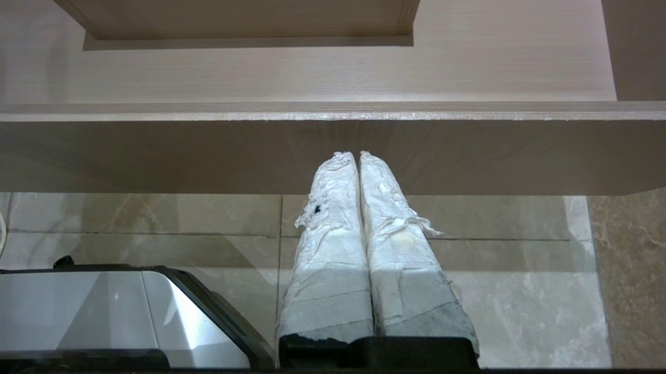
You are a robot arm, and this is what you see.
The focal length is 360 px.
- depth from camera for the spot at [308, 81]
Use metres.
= 0.445
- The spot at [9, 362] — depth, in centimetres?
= 38.9
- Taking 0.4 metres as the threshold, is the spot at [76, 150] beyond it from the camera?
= No.
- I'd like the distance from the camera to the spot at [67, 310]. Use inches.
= 16.0
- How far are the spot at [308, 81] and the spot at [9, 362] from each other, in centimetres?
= 45.8
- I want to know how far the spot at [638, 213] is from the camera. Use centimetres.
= 55.9
